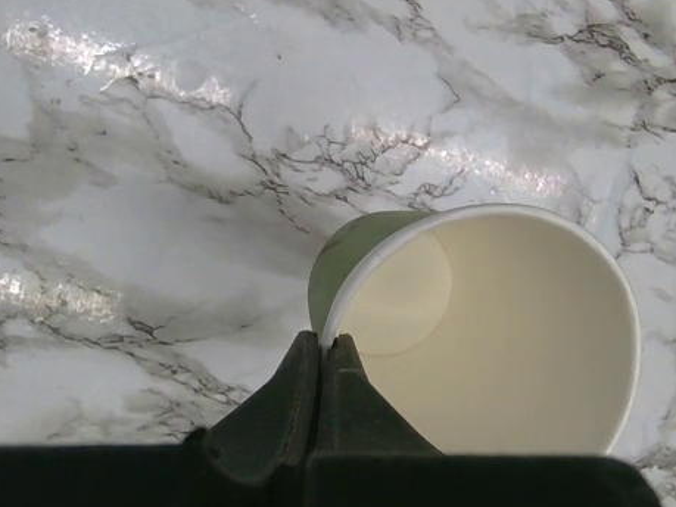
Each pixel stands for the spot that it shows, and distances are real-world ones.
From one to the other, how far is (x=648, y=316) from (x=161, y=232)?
0.289 metres

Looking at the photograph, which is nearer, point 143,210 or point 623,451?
point 143,210

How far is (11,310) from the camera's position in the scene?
0.861 ft

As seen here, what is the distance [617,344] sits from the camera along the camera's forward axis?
0.154m

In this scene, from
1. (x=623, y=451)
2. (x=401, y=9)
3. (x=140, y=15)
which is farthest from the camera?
(x=623, y=451)

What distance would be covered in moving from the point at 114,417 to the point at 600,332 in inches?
8.98

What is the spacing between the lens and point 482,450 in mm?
178

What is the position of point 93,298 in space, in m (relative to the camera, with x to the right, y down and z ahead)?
(-0.114, 0.021, 0.270)

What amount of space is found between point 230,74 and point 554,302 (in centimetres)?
17.7

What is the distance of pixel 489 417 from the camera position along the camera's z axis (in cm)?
18.6

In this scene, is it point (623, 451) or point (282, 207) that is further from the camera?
point (623, 451)

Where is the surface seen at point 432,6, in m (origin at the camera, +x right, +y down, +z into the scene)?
(0.046, -0.121, 0.284)

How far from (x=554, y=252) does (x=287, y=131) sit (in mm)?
157

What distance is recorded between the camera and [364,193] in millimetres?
292

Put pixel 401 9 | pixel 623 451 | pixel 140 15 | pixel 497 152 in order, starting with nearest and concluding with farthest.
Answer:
pixel 140 15 < pixel 401 9 < pixel 497 152 < pixel 623 451

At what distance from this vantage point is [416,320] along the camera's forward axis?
0.227m

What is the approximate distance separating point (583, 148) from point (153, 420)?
0.271 meters

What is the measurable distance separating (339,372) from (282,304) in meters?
0.183

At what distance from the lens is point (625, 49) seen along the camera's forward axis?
0.313 metres

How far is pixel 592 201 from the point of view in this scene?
325mm

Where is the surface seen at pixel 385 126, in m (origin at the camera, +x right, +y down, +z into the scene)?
(0.024, -0.063, 0.289)

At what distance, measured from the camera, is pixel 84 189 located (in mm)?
261
